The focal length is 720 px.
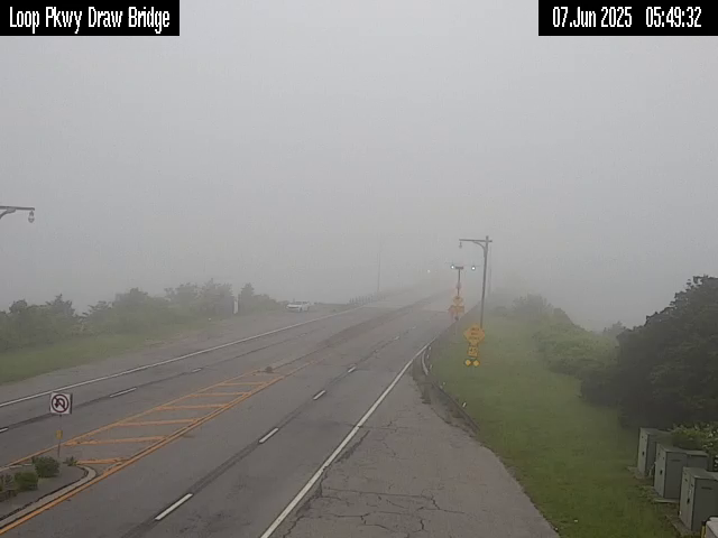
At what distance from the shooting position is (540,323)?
210 feet

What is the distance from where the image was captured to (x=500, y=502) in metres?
16.0

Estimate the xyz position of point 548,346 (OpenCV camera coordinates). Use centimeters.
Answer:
(1162, 479, 4431)

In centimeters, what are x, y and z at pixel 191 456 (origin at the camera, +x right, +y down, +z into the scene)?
(-432, 484, 1858)

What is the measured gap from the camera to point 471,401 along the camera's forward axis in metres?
28.5

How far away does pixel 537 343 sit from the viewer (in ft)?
160

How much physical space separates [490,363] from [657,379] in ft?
58.3

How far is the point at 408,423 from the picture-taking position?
24750 millimetres

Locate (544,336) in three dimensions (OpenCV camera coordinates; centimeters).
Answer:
(1267, 463, 4919)

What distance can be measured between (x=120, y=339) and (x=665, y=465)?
34.5 metres

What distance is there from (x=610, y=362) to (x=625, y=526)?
15484mm

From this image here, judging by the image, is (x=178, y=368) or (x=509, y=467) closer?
(x=509, y=467)

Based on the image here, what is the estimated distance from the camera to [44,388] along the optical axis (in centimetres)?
2803

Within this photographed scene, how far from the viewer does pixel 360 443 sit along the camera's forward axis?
69.9 ft

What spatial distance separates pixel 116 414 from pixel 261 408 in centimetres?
505

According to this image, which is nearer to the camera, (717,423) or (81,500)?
(81,500)

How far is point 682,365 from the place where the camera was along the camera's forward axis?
21.4m

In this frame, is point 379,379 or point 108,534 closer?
point 108,534

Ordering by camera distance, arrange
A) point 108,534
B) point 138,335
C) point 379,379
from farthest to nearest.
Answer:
point 138,335 → point 379,379 → point 108,534

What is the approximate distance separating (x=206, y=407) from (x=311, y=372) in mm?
10639

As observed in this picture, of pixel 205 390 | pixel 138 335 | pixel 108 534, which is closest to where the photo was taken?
pixel 108 534

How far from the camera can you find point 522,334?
56.4 meters

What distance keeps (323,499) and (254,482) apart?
76.6 inches
